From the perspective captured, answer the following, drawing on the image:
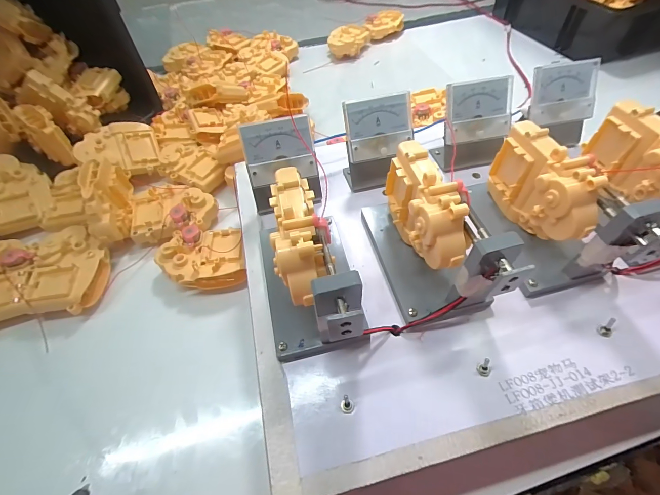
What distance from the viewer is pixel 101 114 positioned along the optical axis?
484mm

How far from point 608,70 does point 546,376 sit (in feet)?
2.139

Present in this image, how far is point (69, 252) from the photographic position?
0.346m

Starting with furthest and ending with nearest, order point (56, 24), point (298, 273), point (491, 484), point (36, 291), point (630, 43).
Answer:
1. point (630, 43)
2. point (56, 24)
3. point (36, 291)
4. point (491, 484)
5. point (298, 273)

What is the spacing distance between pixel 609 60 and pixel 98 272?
0.887 m

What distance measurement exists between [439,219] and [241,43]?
2.080 feet

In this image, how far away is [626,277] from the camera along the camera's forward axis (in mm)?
264

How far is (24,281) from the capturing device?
0.332 meters

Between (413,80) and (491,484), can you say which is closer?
(491,484)

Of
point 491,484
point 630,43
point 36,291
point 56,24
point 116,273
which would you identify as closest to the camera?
point 491,484

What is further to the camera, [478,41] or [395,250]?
[478,41]

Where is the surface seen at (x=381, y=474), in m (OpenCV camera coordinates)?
(0.030, 0.135, 0.193)

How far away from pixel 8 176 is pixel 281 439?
46.3 cm

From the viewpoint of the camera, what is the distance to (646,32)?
574 mm

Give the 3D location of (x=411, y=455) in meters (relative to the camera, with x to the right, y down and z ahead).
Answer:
(0.049, 0.126, 0.198)

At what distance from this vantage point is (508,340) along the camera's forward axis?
0.239 m

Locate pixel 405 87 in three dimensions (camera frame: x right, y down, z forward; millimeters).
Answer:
(137, -291, 592)

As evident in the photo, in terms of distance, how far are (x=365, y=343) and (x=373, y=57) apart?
61.9 cm

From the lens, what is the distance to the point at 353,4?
817 millimetres

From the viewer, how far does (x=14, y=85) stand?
44.6 cm

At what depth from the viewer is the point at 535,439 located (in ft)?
0.834

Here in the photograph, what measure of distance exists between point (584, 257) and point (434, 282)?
0.350ft

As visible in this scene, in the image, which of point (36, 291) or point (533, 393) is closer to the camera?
point (533, 393)
